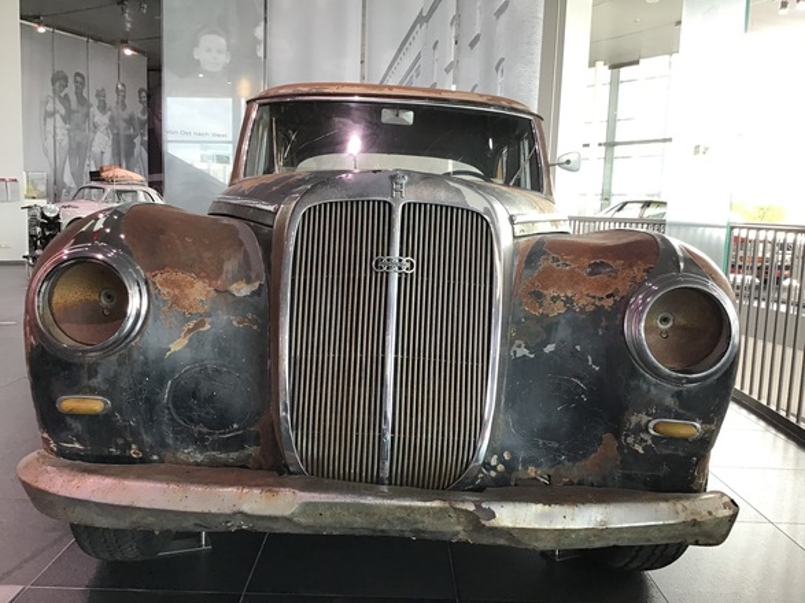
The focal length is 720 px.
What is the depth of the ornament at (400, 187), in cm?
166.0
